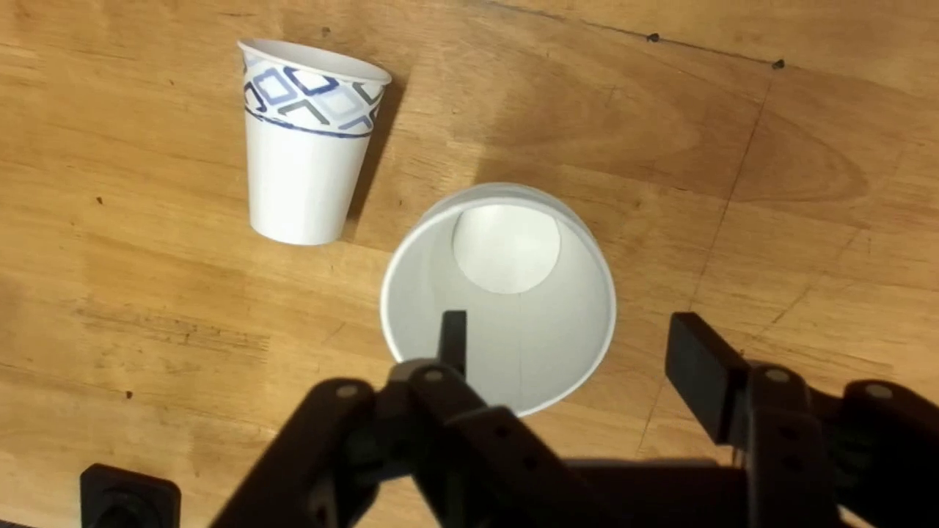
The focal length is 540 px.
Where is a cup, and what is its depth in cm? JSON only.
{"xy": [314, 90], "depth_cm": 24.9}
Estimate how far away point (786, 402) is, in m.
0.112
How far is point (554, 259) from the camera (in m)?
0.307
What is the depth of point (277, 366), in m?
0.379
